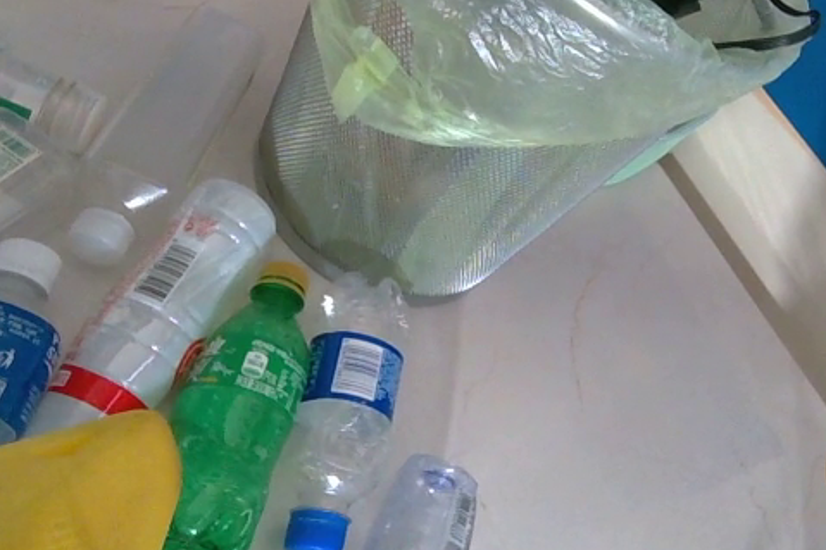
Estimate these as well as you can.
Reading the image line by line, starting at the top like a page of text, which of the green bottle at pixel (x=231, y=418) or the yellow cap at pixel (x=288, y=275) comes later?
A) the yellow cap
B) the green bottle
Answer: B
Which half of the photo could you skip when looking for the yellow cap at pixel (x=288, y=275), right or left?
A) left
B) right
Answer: B
